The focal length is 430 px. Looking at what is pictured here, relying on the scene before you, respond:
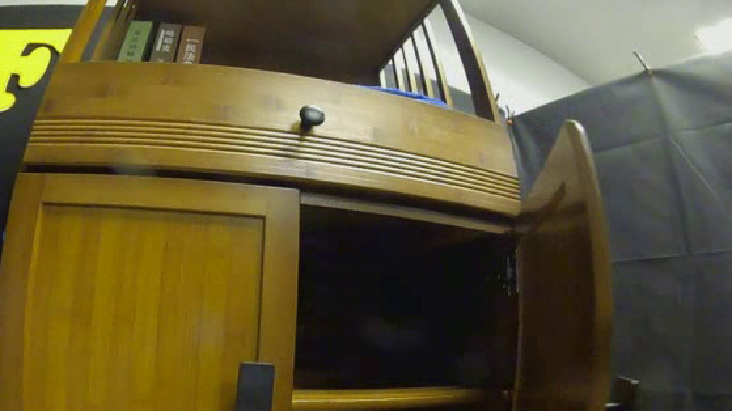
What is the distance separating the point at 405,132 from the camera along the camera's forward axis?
0.493 m

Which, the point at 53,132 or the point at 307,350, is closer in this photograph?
the point at 53,132

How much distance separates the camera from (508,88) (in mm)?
1873

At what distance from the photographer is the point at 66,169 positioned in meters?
0.330

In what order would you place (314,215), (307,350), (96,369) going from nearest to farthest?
(96,369) < (314,215) < (307,350)

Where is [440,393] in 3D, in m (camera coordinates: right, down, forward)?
(0.095, 0.228, 0.421)

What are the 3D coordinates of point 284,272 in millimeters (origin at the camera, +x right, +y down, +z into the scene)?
(-75, 71, 381)

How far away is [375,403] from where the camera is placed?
37.7 centimetres

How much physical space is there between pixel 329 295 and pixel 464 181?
398 millimetres

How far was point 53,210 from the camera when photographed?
30.8cm

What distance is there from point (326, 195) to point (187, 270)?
0.167 m

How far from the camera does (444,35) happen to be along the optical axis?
62.39 inches

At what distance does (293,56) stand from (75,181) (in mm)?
743

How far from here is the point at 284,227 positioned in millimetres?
395

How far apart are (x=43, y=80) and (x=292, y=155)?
768mm

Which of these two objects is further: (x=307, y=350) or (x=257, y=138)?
(x=307, y=350)

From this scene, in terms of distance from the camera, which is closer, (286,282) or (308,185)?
(286,282)

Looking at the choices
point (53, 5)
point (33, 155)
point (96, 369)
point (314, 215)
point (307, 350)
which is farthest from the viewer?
point (53, 5)

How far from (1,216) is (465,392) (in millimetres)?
896

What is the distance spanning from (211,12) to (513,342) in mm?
865

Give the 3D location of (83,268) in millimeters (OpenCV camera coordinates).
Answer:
(-248, 55, 305)

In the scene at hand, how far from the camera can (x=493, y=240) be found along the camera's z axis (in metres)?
0.546

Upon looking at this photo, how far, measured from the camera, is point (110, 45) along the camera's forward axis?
1.811ft
